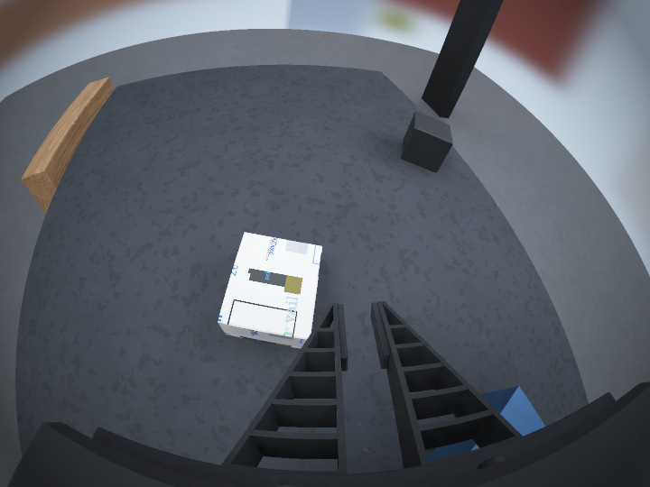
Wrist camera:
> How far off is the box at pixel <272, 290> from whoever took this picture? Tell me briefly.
The box at pixel <272, 290> sits about 15.1 centimeters away.
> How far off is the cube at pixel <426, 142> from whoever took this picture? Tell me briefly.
The cube at pixel <426, 142> sits about 26.2 centimeters away.
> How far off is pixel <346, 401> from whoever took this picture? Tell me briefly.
Pixel <346, 401> sits about 14.7 centimeters away.
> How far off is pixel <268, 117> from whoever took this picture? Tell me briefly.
Pixel <268, 117> sits about 29.6 centimeters away.
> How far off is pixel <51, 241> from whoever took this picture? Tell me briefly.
Pixel <51, 241> sits about 16.0 centimeters away.
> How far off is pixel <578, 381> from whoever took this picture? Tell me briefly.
Pixel <578, 381> sits about 16.6 centimeters away.
